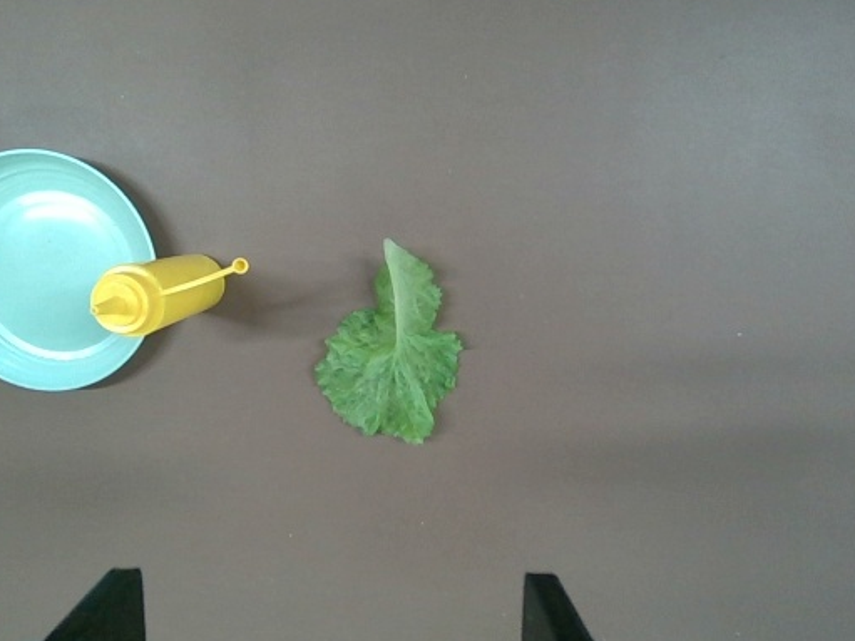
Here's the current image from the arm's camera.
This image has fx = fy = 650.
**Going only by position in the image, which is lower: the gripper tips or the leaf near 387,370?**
the gripper tips

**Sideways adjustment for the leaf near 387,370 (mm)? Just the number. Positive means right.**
+19

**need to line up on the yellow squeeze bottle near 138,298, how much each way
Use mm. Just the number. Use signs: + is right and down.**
[-139, -65]

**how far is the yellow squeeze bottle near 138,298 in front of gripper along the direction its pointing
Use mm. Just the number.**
249

